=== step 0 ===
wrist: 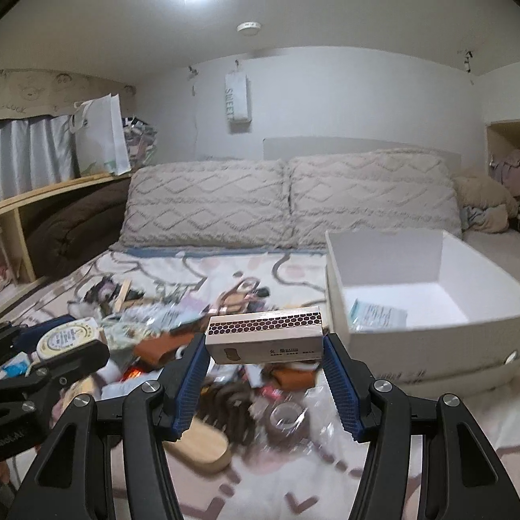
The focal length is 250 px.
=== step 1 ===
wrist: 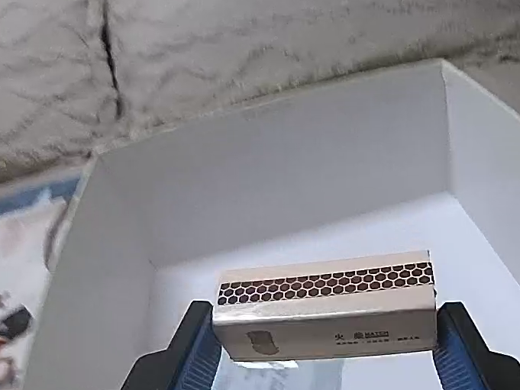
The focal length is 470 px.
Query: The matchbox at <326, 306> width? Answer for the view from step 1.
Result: 0.025 meters
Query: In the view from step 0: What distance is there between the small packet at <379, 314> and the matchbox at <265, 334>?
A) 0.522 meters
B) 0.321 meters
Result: B
